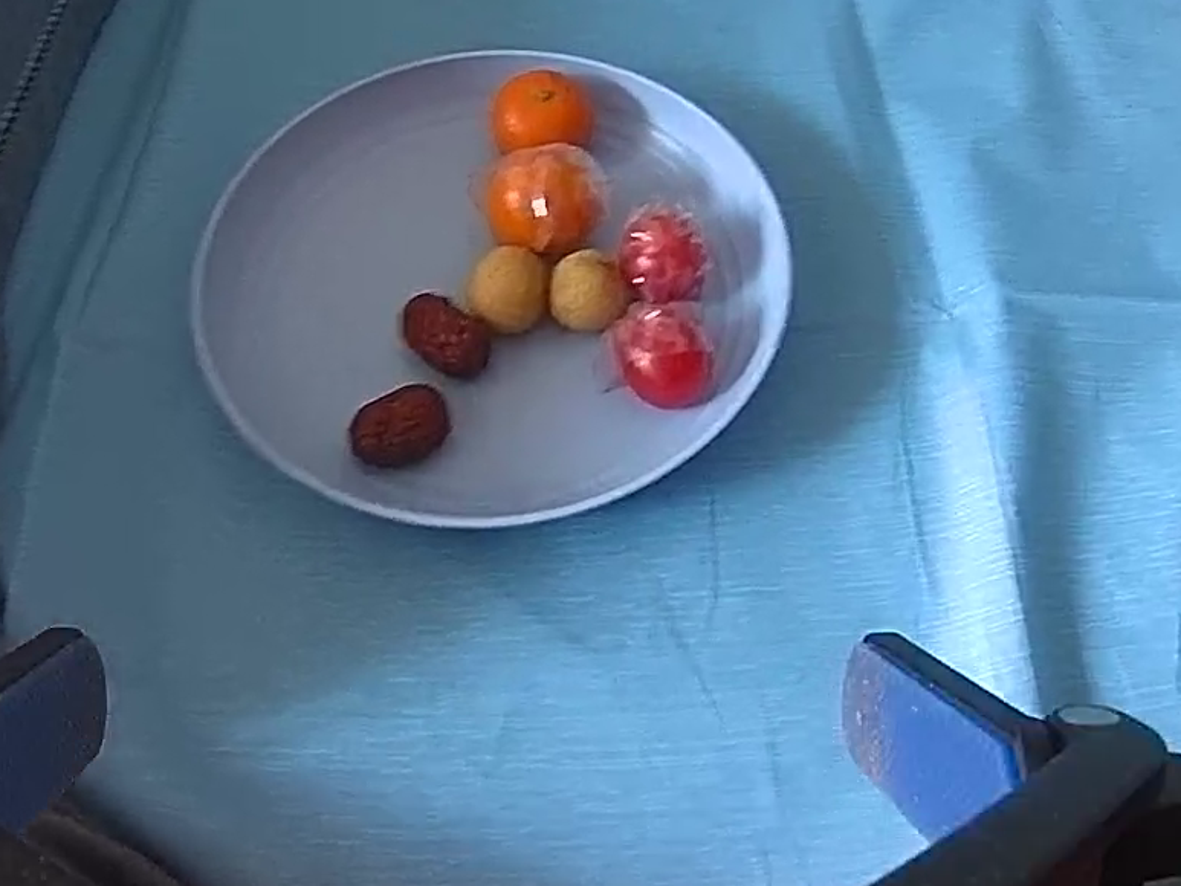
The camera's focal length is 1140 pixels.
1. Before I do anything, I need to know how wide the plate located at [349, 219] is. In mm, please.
201 mm
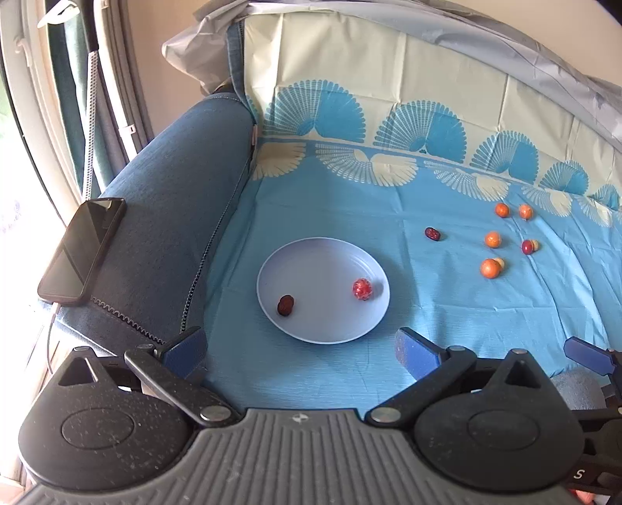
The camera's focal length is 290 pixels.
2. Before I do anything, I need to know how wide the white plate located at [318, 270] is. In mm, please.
202 mm
